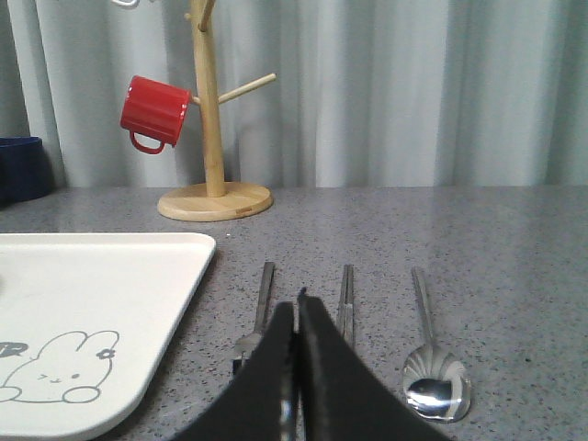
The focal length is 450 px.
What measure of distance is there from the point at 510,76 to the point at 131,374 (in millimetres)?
591

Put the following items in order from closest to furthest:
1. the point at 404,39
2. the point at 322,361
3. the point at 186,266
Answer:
the point at 322,361 → the point at 186,266 → the point at 404,39

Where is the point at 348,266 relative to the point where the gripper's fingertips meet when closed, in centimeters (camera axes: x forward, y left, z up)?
(29.5, -4.9, -2.0)

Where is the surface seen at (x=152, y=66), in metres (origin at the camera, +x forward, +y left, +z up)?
(0.643, 0.196, 0.202)

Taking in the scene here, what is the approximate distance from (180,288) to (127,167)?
398 millimetres

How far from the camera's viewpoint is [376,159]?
672 millimetres

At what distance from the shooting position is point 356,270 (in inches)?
16.07

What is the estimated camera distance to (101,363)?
28.6cm

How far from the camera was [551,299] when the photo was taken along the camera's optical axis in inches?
13.93

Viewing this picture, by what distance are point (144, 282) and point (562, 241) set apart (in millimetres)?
410

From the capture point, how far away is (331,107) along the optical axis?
0.637 metres

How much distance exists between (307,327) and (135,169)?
666 millimetres

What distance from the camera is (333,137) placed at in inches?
25.62

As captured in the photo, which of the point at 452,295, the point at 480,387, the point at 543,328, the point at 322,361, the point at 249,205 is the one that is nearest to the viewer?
the point at 322,361

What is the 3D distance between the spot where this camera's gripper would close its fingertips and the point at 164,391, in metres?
0.179

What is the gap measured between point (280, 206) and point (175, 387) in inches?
13.71

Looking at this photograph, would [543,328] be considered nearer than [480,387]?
No

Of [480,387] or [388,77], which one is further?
[388,77]

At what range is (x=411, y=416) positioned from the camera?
0.216 ft

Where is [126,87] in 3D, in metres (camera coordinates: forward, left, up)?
(0.669, 0.242, 0.179)

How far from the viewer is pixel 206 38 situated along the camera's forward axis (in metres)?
0.535

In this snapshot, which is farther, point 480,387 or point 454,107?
point 454,107

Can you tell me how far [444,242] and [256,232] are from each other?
0.199 m

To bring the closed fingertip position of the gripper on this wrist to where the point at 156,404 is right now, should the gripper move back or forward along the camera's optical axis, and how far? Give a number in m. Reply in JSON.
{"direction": "forward", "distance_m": 0.135}

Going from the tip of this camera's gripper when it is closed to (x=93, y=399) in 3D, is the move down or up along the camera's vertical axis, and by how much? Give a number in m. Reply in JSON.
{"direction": "down", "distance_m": 0.074}

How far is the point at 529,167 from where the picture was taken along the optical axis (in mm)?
651

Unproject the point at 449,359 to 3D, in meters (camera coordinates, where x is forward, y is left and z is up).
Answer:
(0.269, -0.094, -0.088)
